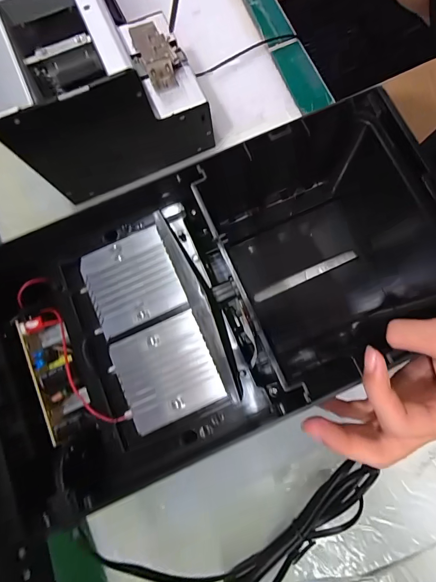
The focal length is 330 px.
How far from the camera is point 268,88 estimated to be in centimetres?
40.1

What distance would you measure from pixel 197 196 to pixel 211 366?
0.418ft

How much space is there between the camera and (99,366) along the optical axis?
270 mm

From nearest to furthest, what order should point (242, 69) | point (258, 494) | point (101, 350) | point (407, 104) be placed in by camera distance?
1. point (101, 350)
2. point (258, 494)
3. point (242, 69)
4. point (407, 104)

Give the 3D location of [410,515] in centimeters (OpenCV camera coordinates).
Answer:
(18.6, 21.3, 30.7)

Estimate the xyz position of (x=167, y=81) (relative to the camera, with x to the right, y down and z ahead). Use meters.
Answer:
(-0.049, -0.213, 0.331)

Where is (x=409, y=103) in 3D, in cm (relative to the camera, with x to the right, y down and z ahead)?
(45.5, -44.6, 72.0)

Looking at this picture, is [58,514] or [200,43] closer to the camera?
[58,514]

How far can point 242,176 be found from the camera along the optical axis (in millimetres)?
349

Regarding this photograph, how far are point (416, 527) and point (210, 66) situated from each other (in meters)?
0.558

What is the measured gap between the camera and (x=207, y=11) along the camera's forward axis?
427 millimetres

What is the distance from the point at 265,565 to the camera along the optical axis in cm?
28.7

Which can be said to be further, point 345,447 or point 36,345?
point 36,345

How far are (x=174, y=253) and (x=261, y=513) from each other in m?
0.254

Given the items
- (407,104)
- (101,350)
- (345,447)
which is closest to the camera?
(345,447)

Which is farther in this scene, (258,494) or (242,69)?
(242,69)

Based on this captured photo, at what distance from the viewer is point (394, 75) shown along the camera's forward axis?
0.731 metres

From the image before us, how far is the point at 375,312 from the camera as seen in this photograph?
1.094ft

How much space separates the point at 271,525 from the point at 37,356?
0.253 metres

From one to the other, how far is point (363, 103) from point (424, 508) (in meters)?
0.375

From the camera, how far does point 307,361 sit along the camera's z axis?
1.081 feet

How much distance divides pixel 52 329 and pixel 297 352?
0.230 metres

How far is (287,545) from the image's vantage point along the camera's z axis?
290 mm
